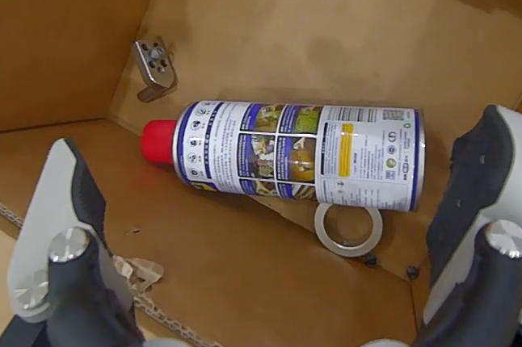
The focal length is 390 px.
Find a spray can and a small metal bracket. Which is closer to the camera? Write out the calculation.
Spray can: at (326, 154), depth ≈ 22.7 cm
Small metal bracket: at (151, 53), depth ≈ 29.9 cm
Compare the depths: 22.7 < 29.9
Closer to the camera: spray can
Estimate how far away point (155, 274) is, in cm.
17.9
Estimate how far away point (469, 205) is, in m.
0.084
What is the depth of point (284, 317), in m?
0.193
